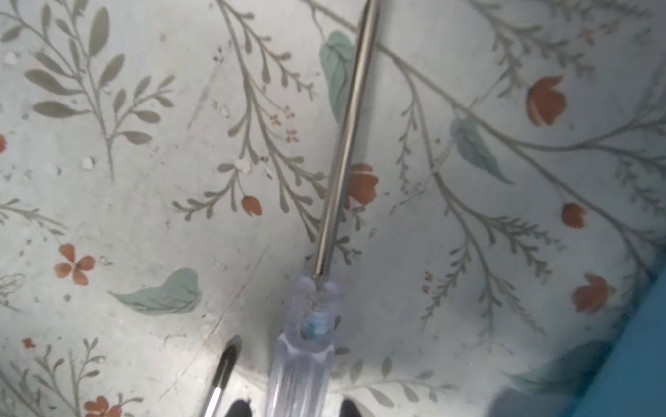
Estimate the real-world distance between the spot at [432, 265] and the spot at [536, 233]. About 3.0 cm
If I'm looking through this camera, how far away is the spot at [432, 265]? About 10.2 cm
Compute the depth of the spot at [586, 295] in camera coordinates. About 10.8 cm
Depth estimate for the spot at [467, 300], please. About 10.5 cm
